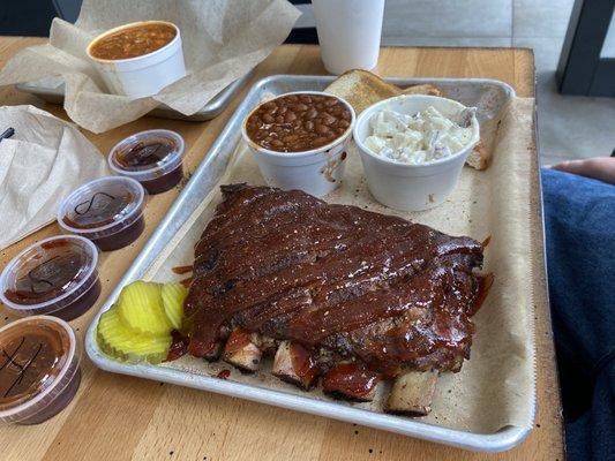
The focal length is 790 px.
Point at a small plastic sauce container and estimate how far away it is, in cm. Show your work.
Pixel: (105, 212)
Endpoints: (58, 216), (142, 209)
Apparent size = sqrt((142 - 58)^2 + (216 - 209)^2) = 84 px
Actual size: about 7.9 cm
Distance = focal length * actual size / apparent size = 790 * 7.9 / 84 = 74.3 cm
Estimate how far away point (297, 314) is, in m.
0.616
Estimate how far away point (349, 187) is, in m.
0.785
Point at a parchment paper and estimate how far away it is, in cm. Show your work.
Pixel: (502, 309)
Endpoints: (177, 236), (530, 295)
Apparent size = sqrt((530 - 177)^2 + (295 - 236)^2) = 358 px
Actual size: about 29.0 cm
Distance = focal length * actual size / apparent size = 790 * 29.0 / 358 = 64.0 cm
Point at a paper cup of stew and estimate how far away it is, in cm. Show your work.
Pixel: (301, 141)
Endpoints: (242, 127), (346, 151)
Apparent size = sqrt((346 - 242)^2 + (151 - 127)^2) = 107 px
Actual size: about 10.1 cm
Distance = focal length * actual size / apparent size = 790 * 10.1 / 107 = 74.6 cm
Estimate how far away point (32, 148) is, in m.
0.773
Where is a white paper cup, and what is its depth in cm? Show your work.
Pixel: (406, 175)
Endpoints: (404, 210), (420, 96)
Apparent size = sqrt((420 - 404)^2 + (210 - 96)^2) = 115 px
Actual size: about 10.5 cm
Distance = focal length * actual size / apparent size = 790 * 10.5 / 115 = 72.1 cm
